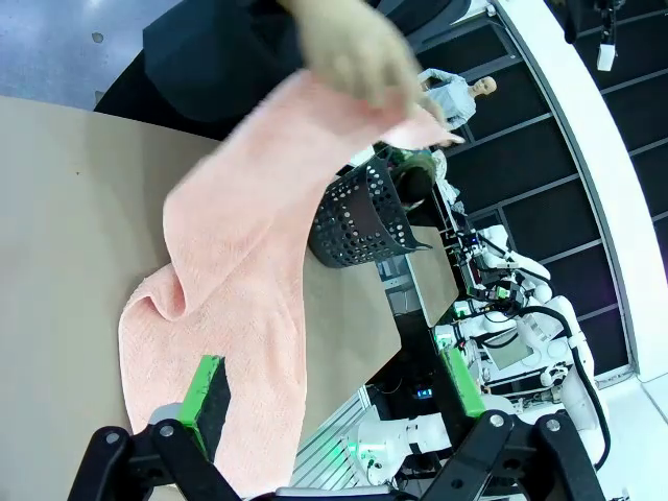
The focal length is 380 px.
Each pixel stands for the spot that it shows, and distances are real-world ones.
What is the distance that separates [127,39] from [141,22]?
23.4 centimetres

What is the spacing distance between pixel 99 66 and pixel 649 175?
5.477m

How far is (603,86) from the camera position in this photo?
359.3cm

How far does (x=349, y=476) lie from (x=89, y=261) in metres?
0.902

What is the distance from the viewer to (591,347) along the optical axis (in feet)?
13.430

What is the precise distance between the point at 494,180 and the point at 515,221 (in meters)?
0.619

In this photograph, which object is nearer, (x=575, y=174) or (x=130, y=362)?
(x=130, y=362)

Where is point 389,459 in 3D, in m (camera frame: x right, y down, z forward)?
(0.166, 0.590, 0.983)

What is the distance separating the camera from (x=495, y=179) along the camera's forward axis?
4.643m

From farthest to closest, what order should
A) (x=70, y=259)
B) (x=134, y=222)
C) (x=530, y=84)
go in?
(x=530, y=84), (x=134, y=222), (x=70, y=259)

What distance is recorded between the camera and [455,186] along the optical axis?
4.906 m

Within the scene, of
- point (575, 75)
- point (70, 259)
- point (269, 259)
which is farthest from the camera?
point (575, 75)

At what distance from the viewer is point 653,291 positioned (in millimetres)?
3483

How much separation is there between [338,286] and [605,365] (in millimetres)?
4946

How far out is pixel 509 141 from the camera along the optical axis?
4.495 metres

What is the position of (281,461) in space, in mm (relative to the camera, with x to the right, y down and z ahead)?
(-82, 329, 543)

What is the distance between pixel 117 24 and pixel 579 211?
16.780 feet

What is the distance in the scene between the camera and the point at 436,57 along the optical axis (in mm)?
4766

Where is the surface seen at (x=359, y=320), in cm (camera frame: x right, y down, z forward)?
(7.1, 17.0, 98.9)

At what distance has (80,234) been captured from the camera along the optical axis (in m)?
0.397

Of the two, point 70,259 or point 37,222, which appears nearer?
point 37,222

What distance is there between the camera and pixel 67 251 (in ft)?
1.226

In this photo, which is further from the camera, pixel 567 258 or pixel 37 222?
pixel 567 258
